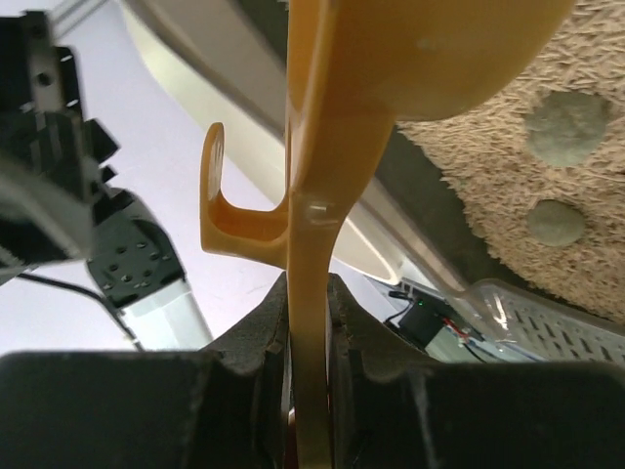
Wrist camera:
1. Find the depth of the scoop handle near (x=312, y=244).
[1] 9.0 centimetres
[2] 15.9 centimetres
1
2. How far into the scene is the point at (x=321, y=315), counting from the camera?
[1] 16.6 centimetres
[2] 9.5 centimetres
2
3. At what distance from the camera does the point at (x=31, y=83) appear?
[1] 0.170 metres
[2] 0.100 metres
1
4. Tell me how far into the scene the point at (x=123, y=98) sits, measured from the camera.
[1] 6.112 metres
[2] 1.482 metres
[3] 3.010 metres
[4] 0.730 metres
4
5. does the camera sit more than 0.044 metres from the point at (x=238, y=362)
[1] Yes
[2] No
1
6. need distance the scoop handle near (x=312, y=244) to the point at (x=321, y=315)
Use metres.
0.018 metres.
